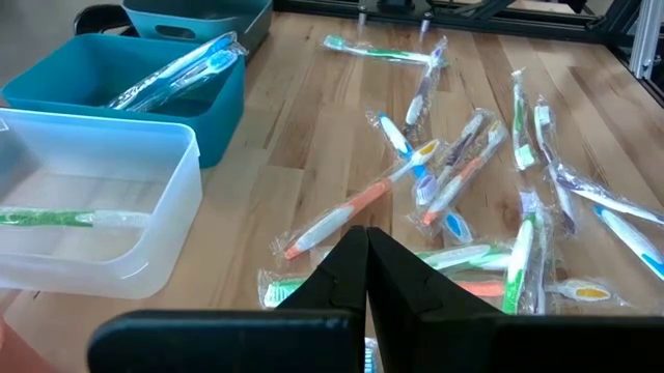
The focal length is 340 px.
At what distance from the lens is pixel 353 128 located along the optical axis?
388mm

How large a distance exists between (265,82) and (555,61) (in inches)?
17.93

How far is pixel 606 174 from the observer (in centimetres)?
35.7

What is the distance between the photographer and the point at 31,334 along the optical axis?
0.223 m

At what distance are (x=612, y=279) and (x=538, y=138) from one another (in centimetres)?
17.6

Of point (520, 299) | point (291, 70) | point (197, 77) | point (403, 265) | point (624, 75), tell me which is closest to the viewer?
point (403, 265)

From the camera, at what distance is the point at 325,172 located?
0.339m

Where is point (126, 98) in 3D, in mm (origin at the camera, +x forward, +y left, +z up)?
(330, 206, 90)

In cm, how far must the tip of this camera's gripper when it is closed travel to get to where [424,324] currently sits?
5.4

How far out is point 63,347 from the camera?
0.219m

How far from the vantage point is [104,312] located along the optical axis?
0.235 m

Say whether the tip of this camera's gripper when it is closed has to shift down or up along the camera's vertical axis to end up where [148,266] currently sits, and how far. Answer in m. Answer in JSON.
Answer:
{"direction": "down", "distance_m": 0.032}

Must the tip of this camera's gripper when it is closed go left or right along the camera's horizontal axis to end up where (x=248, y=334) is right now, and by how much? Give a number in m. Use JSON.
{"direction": "left", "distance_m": 0.019}

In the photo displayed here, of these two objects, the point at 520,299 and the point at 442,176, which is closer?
the point at 520,299

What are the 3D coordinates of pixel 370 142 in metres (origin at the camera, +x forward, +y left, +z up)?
(0.374, -0.041, 0.052)

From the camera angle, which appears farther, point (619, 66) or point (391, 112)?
point (619, 66)

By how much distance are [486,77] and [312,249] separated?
0.378m

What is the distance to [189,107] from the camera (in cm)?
39.6

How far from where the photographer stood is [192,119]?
279mm

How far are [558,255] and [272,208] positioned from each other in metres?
0.251

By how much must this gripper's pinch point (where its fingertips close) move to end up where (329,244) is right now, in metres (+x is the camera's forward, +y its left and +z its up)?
(0.173, 0.014, -0.027)

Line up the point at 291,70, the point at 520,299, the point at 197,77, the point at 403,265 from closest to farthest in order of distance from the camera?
the point at 403,265 < the point at 520,299 < the point at 197,77 < the point at 291,70

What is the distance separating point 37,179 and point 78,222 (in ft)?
0.357

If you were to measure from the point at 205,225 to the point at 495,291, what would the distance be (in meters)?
0.240

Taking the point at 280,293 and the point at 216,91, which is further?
the point at 216,91

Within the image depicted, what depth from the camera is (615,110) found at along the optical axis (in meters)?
0.443

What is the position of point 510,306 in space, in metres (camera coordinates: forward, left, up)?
(0.241, -0.128, -0.084)
